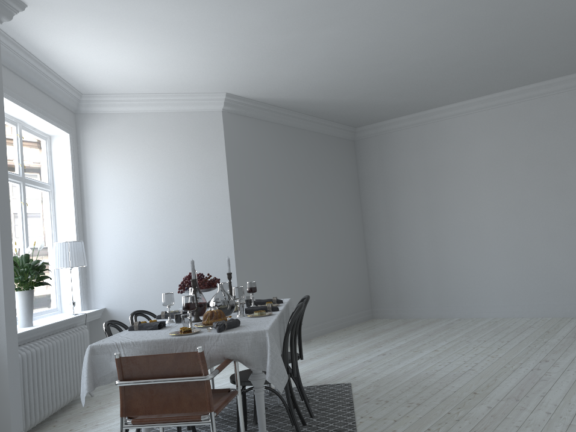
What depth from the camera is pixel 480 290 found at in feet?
27.0

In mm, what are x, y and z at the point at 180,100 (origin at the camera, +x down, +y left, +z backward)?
(-1431, 1331, -6620)

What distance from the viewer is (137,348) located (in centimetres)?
302

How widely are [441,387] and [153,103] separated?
4.57 metres

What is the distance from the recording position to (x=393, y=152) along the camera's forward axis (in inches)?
359

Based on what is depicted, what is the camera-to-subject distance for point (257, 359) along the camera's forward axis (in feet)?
9.83

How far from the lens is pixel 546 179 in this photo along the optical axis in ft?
25.2

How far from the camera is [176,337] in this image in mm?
3021

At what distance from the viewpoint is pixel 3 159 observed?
3886 mm

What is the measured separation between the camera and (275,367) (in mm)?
2917

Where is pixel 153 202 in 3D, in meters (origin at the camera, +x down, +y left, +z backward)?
(-0.17, 1.64, -6.51)

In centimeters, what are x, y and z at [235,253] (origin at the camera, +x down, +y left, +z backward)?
(47, 66, -673)

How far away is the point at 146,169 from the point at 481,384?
4.41m

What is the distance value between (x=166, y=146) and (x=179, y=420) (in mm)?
4473

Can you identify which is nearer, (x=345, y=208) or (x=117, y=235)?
(x=117, y=235)

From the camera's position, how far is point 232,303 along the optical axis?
389 centimetres

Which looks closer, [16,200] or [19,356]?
[19,356]

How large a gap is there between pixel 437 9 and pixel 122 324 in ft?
12.6

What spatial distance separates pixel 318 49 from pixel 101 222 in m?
3.19

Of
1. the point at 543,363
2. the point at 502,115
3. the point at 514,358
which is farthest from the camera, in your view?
the point at 502,115

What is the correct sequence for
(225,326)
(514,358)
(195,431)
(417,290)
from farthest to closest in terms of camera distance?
(417,290), (514,358), (195,431), (225,326)

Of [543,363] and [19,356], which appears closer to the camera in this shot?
[19,356]

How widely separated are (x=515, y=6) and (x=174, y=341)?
432cm
